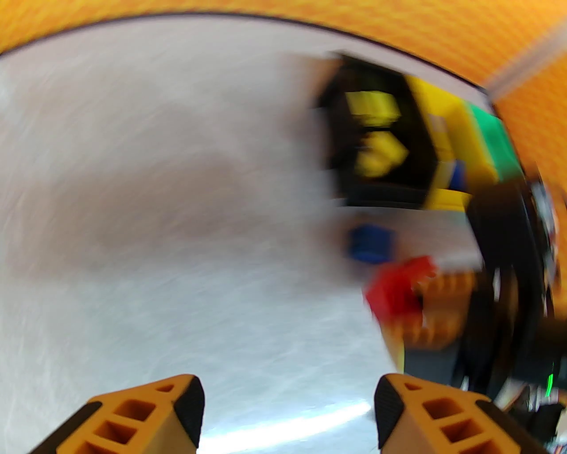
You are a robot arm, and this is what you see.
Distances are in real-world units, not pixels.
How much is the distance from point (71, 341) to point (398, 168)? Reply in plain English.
I'd say 0.420 m.
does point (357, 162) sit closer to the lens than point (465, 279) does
No
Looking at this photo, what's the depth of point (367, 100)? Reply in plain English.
About 0.347 m.
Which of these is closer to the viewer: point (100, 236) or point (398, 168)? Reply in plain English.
Point (100, 236) is nearer the lens.
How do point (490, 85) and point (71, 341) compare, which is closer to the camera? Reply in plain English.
The closer one is point (71, 341).
